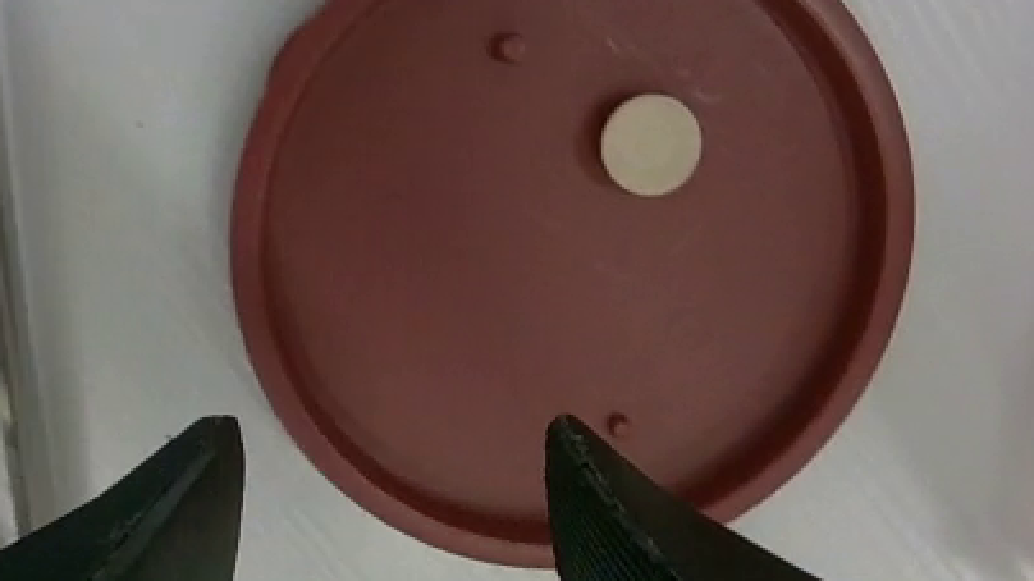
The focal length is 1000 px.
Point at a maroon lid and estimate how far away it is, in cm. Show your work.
Location: (459, 280)
Opposite edges: (239, 303), (901, 135)
Apparent size = sqrt((901 - 239)^2 + (303 - 135)^2) = 683 px
Real size ≈ 14.4 cm
Depth = focal length * real size / apparent size = 1000 * 14.4 / 683 = 21.1 cm
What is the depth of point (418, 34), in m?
0.207
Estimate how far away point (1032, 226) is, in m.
0.226
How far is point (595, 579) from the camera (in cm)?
11.3
